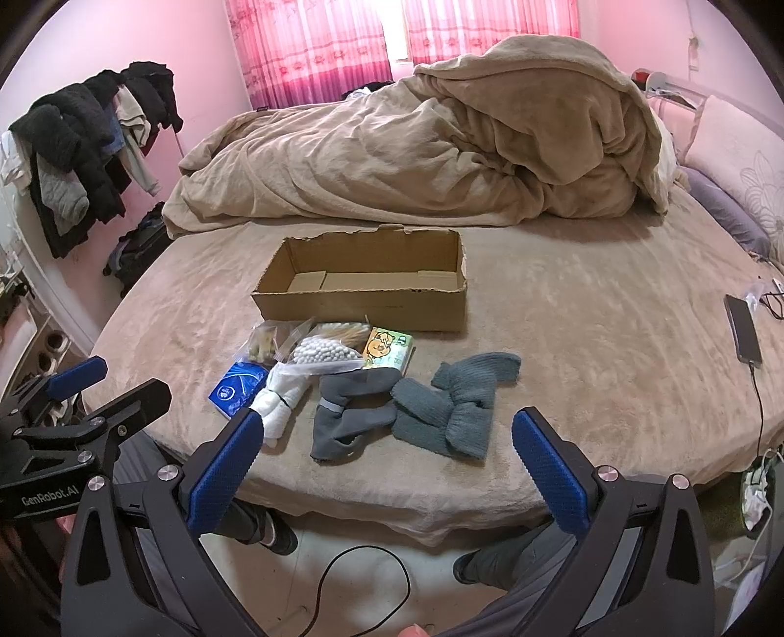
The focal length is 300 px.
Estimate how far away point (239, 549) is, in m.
0.58
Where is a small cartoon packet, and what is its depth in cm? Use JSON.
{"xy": [387, 348], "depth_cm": 32.2}
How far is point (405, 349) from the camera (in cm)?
32.2
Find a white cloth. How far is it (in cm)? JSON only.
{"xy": [281, 394], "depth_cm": 29.5}
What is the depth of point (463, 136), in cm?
46.7
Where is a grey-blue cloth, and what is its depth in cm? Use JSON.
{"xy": [447, 419], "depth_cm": 27.5}
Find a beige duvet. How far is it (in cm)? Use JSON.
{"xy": [532, 127], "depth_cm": 36.3}
